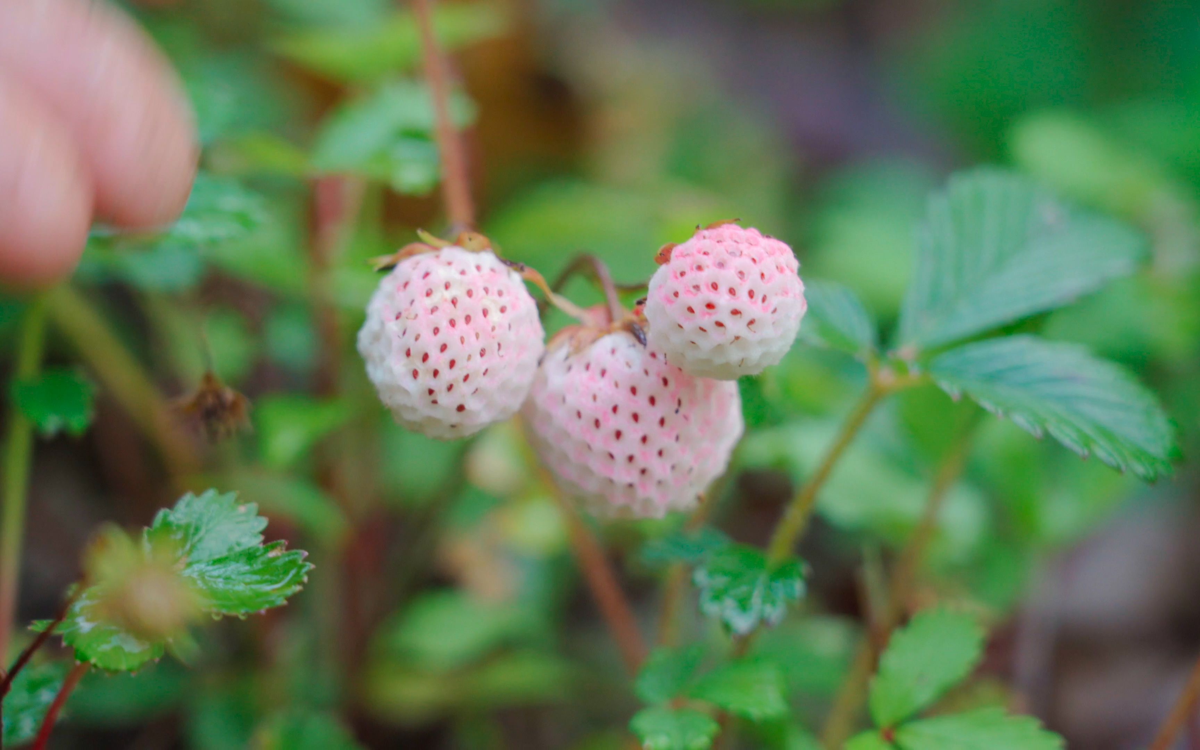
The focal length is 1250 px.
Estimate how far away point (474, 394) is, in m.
0.087
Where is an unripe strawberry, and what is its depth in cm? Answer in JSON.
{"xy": [630, 427], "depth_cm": 9.1}
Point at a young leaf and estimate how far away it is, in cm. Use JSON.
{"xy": [178, 581], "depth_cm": 7.8}
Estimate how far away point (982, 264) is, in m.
0.119
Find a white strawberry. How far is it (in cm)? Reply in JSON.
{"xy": [451, 342], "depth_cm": 8.6}
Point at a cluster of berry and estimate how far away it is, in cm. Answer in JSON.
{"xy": [592, 371], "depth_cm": 9.1}
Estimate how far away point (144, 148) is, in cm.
8.4
